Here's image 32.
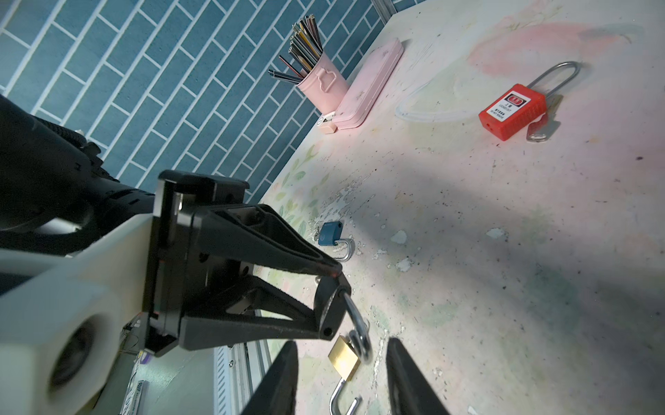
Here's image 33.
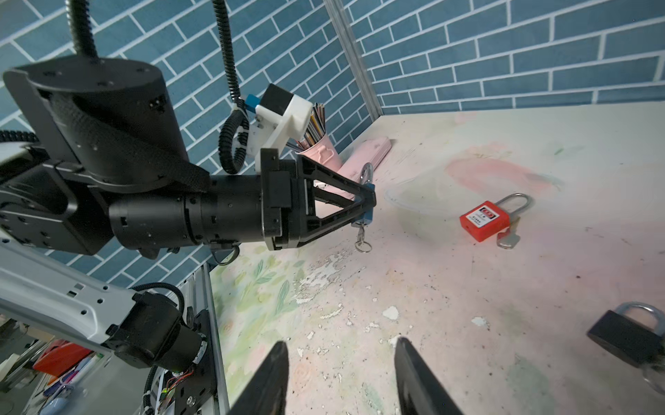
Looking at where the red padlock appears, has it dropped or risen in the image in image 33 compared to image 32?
Dropped
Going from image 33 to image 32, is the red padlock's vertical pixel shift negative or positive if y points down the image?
Negative
